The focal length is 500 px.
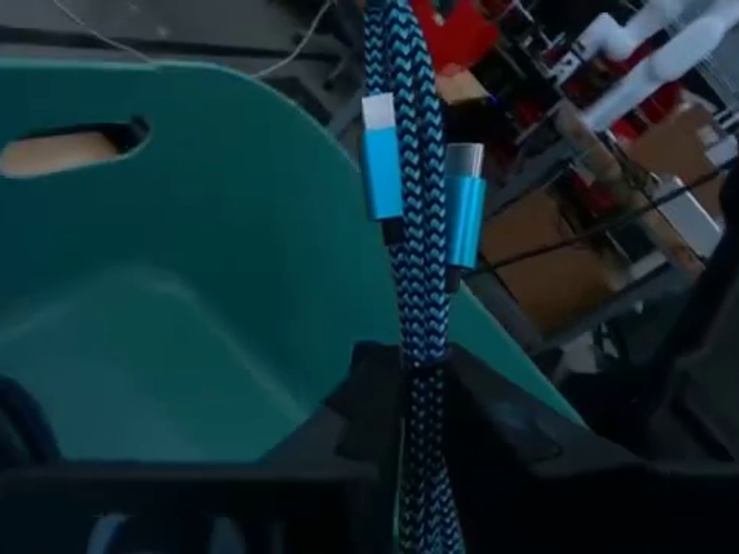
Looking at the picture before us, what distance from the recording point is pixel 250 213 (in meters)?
0.25

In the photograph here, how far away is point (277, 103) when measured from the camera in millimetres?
217

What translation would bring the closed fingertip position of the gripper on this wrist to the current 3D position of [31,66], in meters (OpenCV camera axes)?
(-0.099, -0.074, 0.020)

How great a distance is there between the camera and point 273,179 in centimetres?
24.0

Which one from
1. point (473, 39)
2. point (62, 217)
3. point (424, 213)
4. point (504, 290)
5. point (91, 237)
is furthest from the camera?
point (504, 290)

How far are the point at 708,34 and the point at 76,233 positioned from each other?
1729 millimetres

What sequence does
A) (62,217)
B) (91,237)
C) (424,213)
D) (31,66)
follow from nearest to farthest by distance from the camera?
(424,213), (31,66), (62,217), (91,237)

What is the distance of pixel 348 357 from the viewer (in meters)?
0.27

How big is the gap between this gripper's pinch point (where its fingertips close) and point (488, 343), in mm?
138

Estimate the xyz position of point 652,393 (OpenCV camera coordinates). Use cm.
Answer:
(14.7, 6.1, 25.5)

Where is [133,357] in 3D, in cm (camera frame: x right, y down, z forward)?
(-10.5, 3.6, 22.1)

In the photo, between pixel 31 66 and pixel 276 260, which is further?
pixel 276 260

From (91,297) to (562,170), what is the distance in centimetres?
179.9

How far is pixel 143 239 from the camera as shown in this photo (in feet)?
0.78

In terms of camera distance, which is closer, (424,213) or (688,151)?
(424,213)

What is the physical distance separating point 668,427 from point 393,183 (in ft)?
0.79

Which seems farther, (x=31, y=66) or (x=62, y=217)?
(x=62, y=217)

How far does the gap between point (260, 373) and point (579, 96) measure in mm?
1877

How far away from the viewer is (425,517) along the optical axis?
0.09 meters

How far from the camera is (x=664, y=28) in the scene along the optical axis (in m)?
1.50

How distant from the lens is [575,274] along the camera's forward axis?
1.86 metres

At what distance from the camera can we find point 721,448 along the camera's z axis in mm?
252

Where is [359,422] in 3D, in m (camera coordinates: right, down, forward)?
(-0.001, 0.020, 0.068)

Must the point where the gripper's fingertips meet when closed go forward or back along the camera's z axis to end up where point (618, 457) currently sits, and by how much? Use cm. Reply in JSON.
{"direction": "back", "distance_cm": 4.9}

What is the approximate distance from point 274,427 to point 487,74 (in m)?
2.79

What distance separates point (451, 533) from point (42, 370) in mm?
174

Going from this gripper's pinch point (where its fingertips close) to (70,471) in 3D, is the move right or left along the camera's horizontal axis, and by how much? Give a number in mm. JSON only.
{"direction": "left", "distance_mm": 33}
